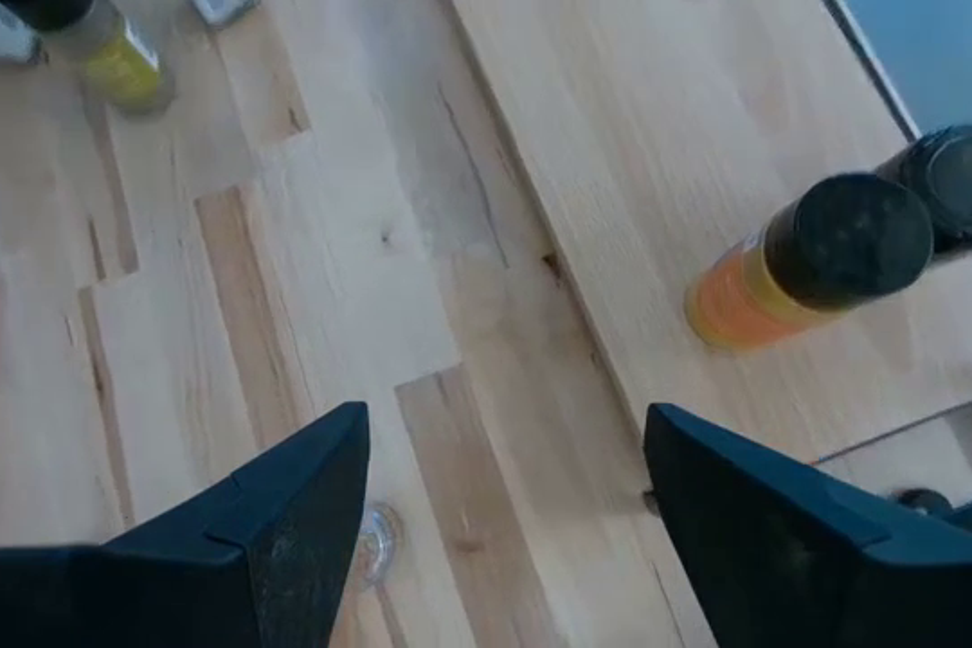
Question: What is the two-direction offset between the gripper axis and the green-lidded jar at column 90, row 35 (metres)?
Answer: left 0.215 m; up 0.095 m

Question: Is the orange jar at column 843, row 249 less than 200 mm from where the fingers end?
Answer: yes

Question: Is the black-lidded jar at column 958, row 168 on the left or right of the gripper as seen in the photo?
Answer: right

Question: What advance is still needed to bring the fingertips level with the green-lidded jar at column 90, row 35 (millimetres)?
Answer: 262 mm

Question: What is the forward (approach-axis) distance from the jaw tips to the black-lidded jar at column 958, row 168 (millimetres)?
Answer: 109 mm

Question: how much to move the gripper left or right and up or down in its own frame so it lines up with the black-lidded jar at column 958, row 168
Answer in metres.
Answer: right 0.162 m; up 0.037 m

